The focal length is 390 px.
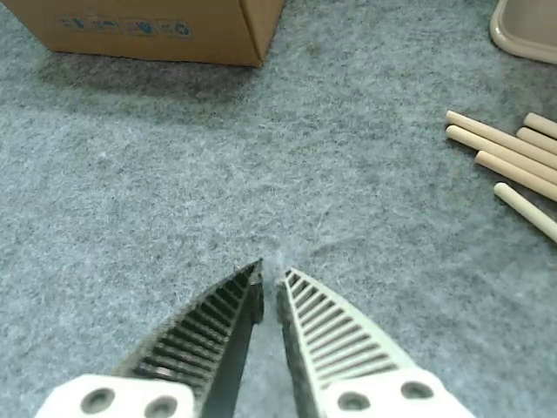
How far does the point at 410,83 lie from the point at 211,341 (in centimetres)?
15.7

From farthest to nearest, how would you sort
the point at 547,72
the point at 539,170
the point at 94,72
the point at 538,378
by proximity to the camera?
the point at 94,72 > the point at 547,72 > the point at 539,170 > the point at 538,378

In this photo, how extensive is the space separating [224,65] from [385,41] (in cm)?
8.6

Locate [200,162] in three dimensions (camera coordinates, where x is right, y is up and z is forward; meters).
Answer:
(-0.038, 0.022, 0.194)

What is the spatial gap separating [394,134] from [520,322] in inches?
3.60

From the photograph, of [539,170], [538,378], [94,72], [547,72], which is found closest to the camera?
[538,378]

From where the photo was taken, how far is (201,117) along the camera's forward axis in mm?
204

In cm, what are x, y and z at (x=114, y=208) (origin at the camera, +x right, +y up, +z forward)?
(-7.9, -0.1, 19.2)

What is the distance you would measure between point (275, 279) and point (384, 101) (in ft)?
0.33

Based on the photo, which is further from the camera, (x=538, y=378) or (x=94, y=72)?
(x=94, y=72)

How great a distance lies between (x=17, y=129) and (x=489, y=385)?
0.26 metres

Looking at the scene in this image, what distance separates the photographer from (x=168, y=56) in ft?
0.72

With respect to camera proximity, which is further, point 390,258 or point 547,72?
point 547,72

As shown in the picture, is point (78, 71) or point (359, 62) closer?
point (359, 62)

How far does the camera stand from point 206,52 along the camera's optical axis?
208 millimetres

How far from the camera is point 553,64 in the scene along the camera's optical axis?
0.18 m

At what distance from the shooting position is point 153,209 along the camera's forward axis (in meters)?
0.19

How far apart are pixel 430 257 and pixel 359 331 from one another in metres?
0.08

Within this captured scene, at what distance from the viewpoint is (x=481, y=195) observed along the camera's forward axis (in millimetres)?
164

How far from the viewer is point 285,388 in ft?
0.48

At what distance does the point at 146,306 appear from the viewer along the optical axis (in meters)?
0.17

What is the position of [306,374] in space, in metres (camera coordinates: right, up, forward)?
(0.006, -0.036, 0.084)

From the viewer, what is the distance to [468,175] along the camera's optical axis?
0.17m
